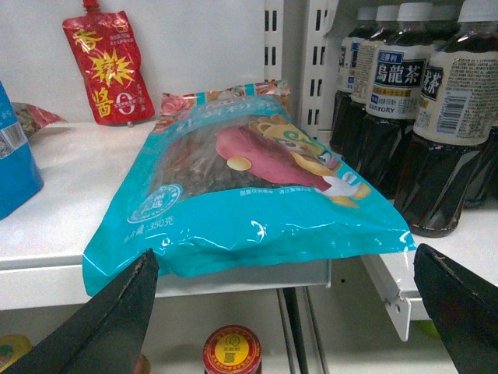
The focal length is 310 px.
From the wrist camera view, is the red-lidded sauce jar on the gripper's left side?
=> yes
how much to nudge the hand left or right for the teal snack bag
=> left: 0.8 inches
Along the direction of approach, how far does the blue packet lie ahead of the tips?
=> about 7.5 inches
Should the jaws be shifted right to match up with the blue packet?
=> no
